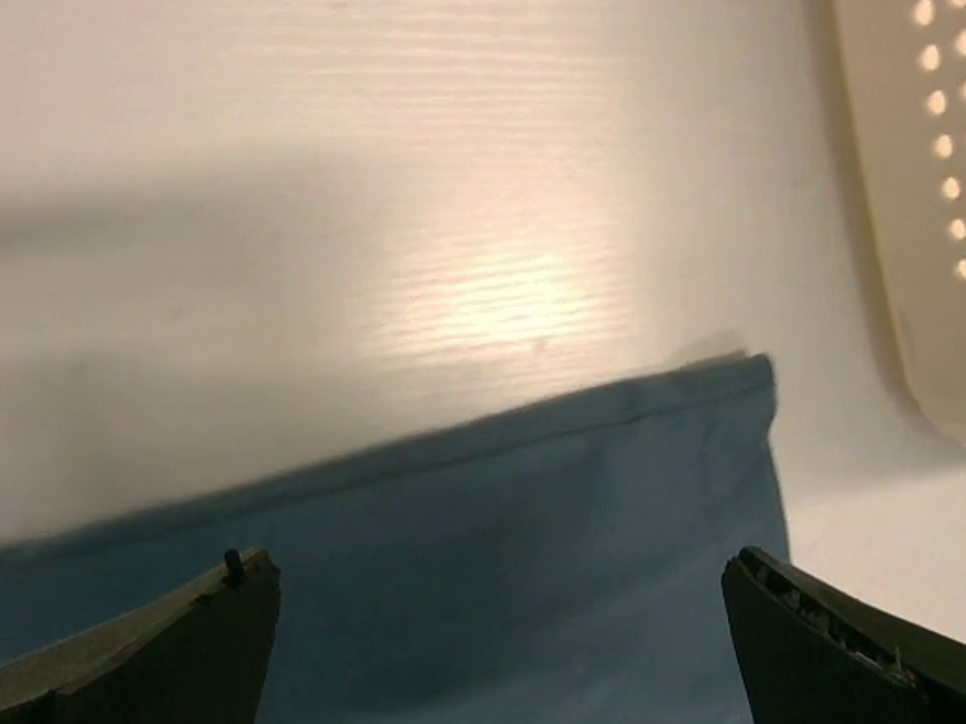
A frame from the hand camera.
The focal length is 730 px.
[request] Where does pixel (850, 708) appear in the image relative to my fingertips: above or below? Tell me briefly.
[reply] Pixel (850, 708) appears below the fingertips in the image.
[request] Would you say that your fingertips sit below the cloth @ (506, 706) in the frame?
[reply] No.
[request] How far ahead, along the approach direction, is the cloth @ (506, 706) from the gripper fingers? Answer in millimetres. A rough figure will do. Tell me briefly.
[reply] Estimated 5 mm.
